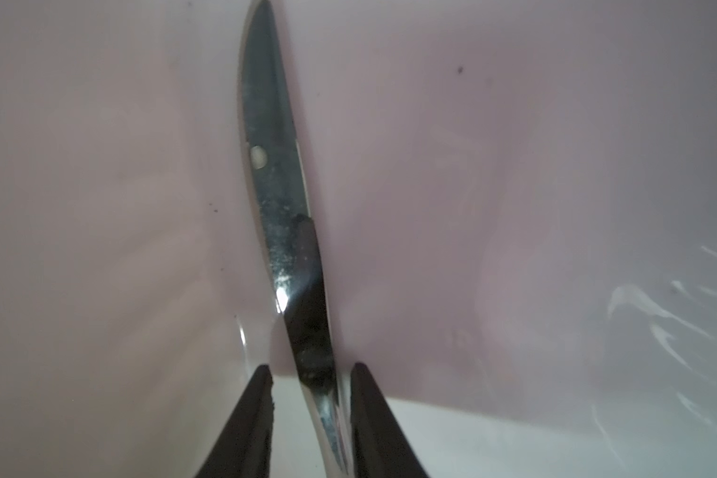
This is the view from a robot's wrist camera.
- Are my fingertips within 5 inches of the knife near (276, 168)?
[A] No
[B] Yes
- B
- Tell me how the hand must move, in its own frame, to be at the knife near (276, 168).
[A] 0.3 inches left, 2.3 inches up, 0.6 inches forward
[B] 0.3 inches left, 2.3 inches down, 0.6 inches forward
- A
